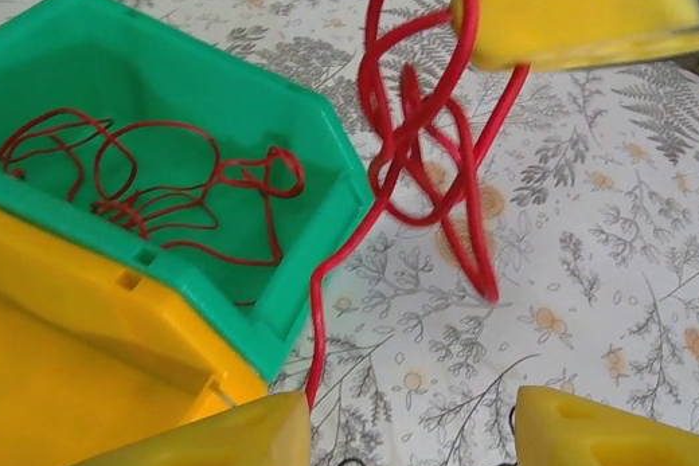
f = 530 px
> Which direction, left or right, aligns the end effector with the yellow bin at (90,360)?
left
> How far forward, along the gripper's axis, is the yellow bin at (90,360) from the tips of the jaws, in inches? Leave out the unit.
4.4
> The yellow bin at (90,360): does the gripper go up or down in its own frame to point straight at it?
down
